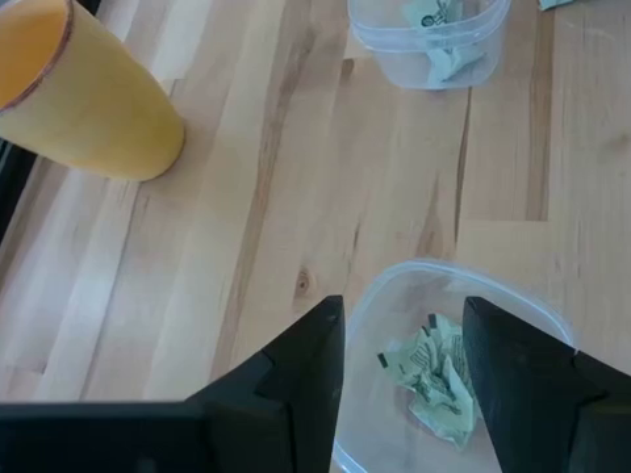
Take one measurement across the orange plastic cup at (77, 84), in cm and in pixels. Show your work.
True size ≈ 8.0 cm
Opposite edges: (45, 156), (104, 28)
Apparent size = sqrt((104 - 45)^2 + (156 - 28)^2) = 141 px
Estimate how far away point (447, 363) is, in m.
0.192
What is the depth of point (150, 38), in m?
0.359
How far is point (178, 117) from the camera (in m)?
0.302
